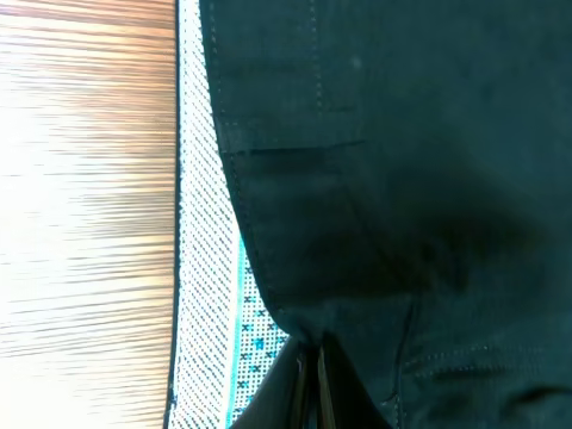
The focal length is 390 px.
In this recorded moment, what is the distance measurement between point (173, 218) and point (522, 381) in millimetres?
165

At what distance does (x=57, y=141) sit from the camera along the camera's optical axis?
12.6 cm

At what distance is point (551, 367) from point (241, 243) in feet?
0.50

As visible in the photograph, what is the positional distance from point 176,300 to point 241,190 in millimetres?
44

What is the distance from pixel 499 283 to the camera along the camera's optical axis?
159 millimetres

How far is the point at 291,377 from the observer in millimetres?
70

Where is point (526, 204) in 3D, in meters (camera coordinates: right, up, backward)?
(0.104, 0.004, -0.158)

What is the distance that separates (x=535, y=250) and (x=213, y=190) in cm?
13.8

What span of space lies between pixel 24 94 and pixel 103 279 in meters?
0.06

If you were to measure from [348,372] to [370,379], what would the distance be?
81 millimetres

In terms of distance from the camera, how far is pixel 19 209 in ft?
0.41

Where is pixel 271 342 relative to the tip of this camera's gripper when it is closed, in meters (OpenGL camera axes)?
(-0.012, -0.011, -0.042)

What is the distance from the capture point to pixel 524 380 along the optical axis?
0.540ft

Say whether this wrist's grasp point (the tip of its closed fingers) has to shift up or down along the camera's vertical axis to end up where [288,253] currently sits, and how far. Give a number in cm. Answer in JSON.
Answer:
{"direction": "up", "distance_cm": 2.0}

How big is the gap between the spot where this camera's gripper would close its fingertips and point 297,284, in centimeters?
4.5

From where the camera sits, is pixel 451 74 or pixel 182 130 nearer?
pixel 182 130

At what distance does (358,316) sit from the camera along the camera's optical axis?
145mm

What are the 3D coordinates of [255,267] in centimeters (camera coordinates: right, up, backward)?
(-1.0, -1.9, -13.7)

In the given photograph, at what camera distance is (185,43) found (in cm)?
13.2

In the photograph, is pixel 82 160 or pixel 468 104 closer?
pixel 82 160

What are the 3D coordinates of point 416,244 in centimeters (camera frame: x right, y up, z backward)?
(5.2, -1.2, -15.2)

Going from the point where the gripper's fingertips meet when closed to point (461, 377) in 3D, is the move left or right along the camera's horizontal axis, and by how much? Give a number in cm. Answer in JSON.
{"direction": "right", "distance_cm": 6.7}

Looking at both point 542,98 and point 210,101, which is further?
point 542,98

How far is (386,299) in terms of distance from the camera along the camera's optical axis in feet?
0.49

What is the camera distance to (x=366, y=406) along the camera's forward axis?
6.0 centimetres
